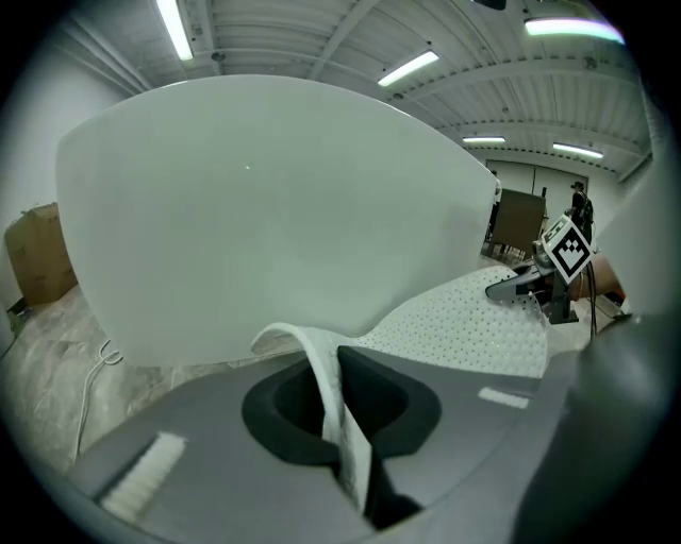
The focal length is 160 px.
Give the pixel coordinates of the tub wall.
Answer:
(266, 202)

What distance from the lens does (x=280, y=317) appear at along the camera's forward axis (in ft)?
1.213

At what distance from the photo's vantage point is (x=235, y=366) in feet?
1.131

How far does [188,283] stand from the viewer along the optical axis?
25.7 cm
